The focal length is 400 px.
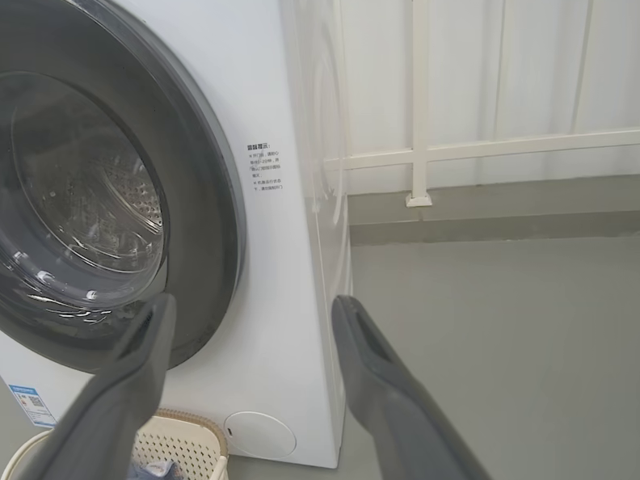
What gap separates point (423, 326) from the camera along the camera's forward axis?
90.5 centimetres

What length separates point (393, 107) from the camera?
1.245 meters

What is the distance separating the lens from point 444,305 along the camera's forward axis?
96.6cm

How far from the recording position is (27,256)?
1.673 feet

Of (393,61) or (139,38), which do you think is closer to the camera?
(139,38)

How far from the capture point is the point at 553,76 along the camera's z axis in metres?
1.197

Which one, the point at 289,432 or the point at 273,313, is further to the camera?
the point at 289,432

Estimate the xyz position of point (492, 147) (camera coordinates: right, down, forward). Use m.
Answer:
(0.480, -0.260, 1.273)

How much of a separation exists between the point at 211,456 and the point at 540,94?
122.2 centimetres

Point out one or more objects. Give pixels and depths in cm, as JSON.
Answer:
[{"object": "basket", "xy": [186, 452], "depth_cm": 55.5}, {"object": "door", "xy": [201, 218], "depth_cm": 38.0}, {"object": "white railing", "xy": [532, 141], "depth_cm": 125.4}]

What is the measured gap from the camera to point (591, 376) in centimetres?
74.1

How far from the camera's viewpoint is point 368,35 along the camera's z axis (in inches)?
46.17

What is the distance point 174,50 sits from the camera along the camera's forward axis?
35.1 cm

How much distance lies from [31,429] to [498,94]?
139.8cm

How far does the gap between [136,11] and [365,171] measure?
1.065 m

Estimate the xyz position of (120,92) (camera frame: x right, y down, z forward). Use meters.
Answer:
(-0.178, -0.134, 0.342)

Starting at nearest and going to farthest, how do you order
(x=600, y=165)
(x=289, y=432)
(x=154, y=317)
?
(x=154, y=317)
(x=289, y=432)
(x=600, y=165)

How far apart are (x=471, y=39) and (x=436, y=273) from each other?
637 millimetres
